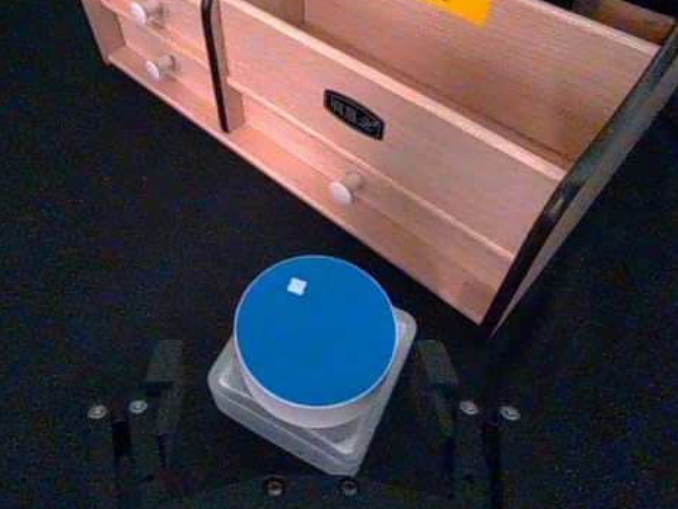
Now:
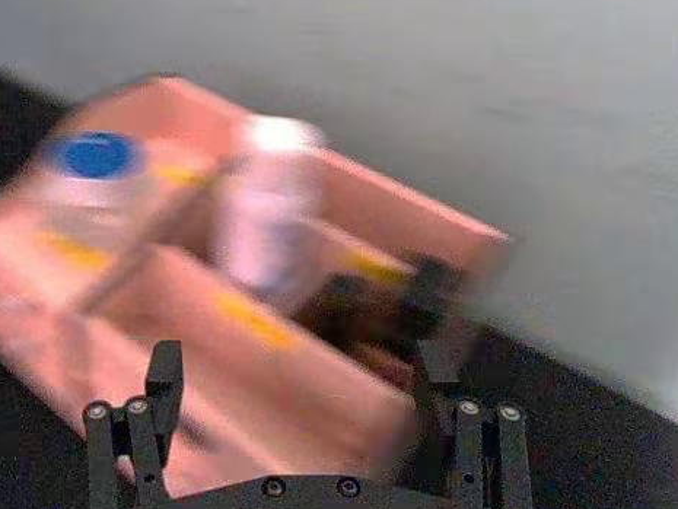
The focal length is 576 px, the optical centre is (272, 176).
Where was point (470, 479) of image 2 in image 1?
on the gripper
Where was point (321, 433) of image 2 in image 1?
[518, 132]
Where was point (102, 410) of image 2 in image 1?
on the gripper
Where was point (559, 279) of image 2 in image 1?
out of view
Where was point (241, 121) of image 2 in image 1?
out of view
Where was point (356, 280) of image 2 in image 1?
out of view
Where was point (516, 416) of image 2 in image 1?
on the gripper
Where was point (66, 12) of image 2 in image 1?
out of view
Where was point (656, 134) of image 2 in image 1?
out of view
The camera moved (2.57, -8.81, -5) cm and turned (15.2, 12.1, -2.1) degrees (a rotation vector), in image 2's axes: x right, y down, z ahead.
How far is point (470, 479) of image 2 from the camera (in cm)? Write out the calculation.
Same point in image 1: it moves with the camera, so can't triangulate
Depth by eye ~ 11.7 cm
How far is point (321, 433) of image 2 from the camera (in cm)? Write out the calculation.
Same point in image 1: (518, 132)
Lens distortion: small
Corrected for the turn = (518, 132) rotated by (-15.2, -12.1, 2.1) degrees = (385, 291)
Parallax in y = 291 - 433 = -142 px
Pixels from centre = 291 - 176 = 115 px
Depth = (focal length * move down - pixels from centre * move ahead) / parallax = (576 * (-8.81) - 115 * (-5)) / (-142) = (-5074.56 - (-575)) / (-142) = -4499.56 / (-142) = 31.7 cm
